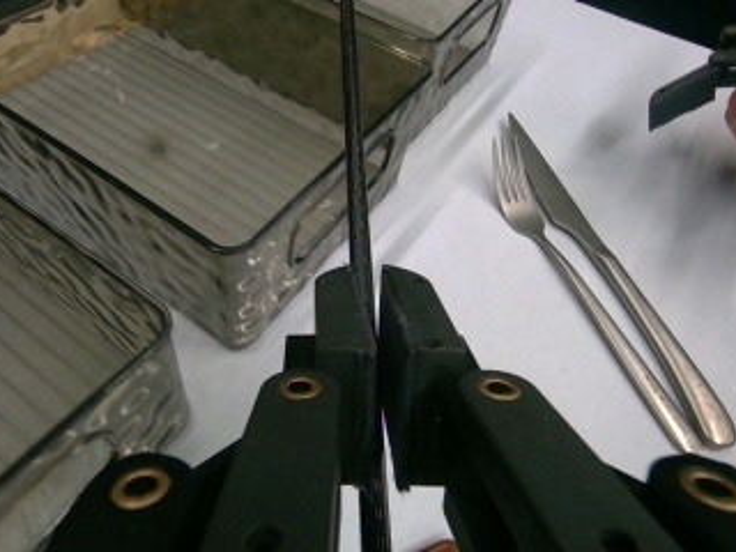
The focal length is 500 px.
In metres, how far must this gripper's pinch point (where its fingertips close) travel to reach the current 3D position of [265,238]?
0.075

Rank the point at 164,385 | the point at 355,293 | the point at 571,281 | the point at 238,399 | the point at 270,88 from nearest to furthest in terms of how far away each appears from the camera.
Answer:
the point at 355,293 → the point at 164,385 → the point at 238,399 → the point at 571,281 → the point at 270,88

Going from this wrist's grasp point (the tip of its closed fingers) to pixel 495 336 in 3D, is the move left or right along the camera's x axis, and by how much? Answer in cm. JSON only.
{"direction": "right", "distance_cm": 6.5}

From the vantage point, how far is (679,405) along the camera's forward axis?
0.834 ft

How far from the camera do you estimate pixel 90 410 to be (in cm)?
13.2

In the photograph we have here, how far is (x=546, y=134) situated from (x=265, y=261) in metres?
0.252

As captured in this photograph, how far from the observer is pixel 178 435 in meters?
0.205

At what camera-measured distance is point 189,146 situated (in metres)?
0.296

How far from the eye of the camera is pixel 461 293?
0.271 m

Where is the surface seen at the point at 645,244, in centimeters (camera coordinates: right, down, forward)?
(16.5, -1.9, 31.4)

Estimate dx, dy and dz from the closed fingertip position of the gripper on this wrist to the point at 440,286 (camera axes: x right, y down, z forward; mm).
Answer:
(39, -2, 157)

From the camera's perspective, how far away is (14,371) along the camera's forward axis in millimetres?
202

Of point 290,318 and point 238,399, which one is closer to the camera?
point 238,399

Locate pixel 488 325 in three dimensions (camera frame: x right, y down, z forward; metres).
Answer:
(0.061, 0.025, 0.262)

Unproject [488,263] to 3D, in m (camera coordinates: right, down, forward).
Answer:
(0.067, -0.007, 0.285)

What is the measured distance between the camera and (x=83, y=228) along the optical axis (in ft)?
0.746

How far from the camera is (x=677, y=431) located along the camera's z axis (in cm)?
24.4

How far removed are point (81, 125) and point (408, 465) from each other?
0.303 meters

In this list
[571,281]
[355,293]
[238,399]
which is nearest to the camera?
[355,293]

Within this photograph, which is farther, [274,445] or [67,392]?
[67,392]

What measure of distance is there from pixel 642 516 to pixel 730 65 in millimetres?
340

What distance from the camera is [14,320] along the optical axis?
0.702ft

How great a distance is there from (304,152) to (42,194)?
0.146 metres

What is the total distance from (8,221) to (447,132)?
0.264m

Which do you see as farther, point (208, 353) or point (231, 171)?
point (231, 171)

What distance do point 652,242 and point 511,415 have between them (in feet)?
0.964

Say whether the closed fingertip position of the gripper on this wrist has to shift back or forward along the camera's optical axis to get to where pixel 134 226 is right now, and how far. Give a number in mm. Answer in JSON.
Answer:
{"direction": "forward", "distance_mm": 77}
